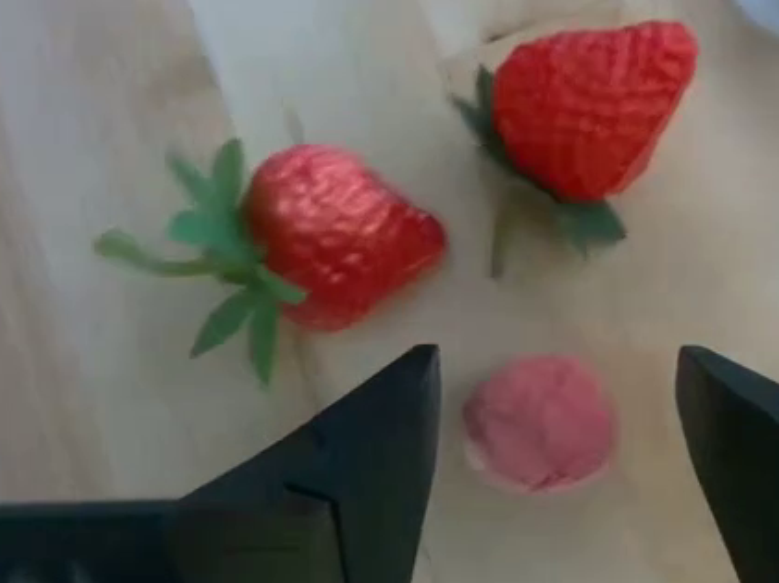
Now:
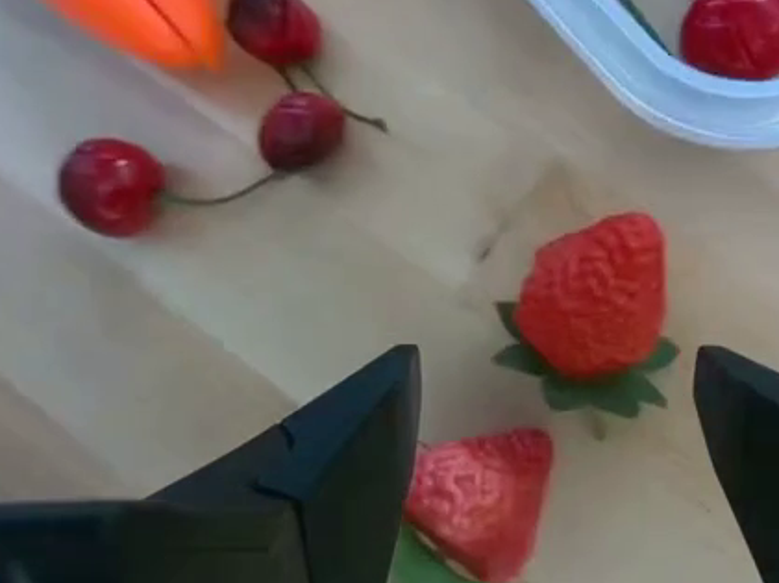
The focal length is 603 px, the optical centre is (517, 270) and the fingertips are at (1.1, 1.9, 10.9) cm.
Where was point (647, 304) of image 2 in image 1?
[647, 128]
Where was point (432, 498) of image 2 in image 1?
[292, 175]
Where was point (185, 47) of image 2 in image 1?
out of view
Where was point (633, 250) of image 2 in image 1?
[664, 54]
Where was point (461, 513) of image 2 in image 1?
[312, 202]
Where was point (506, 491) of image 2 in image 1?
[374, 221]
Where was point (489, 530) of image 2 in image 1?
[332, 236]
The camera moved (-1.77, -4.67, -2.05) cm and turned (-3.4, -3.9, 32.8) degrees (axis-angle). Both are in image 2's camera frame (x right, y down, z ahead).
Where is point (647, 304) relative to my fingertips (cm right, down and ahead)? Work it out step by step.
Same point in image 1: (647, 128)
Lens distortion: small
With the camera's turn undone = (647, 128) rotated by (3.4, 3.9, -32.8) degrees = (580, 28)
Disparity in y = 28 − 304 = -276 px
Pixels from centre = 28 − 270 = -242 px
Depth = (focal length × move down − pixels from centre × move ahead) ÷ disparity = (603 × (-4.67) − (-242) × (-2.05)) ÷ (-276) = (-2816.01 − 496.1) ÷ (-276) = -3312.11 ÷ (-276) = 12.0 cm
Right of the camera = (x − centre x) × depth ÷ focal length = (647 − 517) × 12.0 ÷ 603 = 2.6 cm
Down from the camera = (y − centre y) × depth ÷ focal length = (304 − 270) × 12.0 ÷ 603 = 0.7 cm
From the fingertips = (right, down, depth) − fingertips = (2.6, 0.7, 12.0) − (1.1, 1.9, 10.9) = (1.5, -1.2, 1.1) cm
Between the fingers? maybe
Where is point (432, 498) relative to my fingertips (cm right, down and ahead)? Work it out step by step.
Same point in image 1: (292, 175)
Lens distortion: small
With the camera's turn undone = (292, 175) rotated by (3.4, 3.9, -32.8) degrees = (310, 266)
Disparity in y = 266 − 498 = -232 px
Pixels from centre = 266 − 270 = -4 px
Depth = (focal length × move down − pixels from centre × move ahead) ÷ disparity = (603 × (-4.67) − (-4) × (-2.05)) ÷ (-232) = (-2816.01 − 8.2) ÷ (-232) = -2824.21 ÷ (-232) = 12.2 cm
Right of the camera = (x − centre x) × depth ÷ focal length = (432 − 517) × 12.2 ÷ 603 = -1.7 cm
Down from the camera = (y − centre y) × depth ÷ focal length = (498 − 270) × 12.2 ÷ 603 = 4.6 cm
From the fingertips = (right, down, depth) − fingertips = (-1.7, 4.6, 12.2) − (1.1, 1.9, 10.9) = (-2.8, 2.7, 1.3) cm
Between the fingers? no
